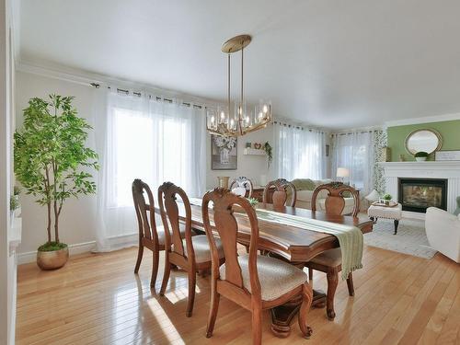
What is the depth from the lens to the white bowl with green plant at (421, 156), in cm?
560.5
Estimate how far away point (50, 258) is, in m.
2.78
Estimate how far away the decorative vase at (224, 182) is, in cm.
459.8
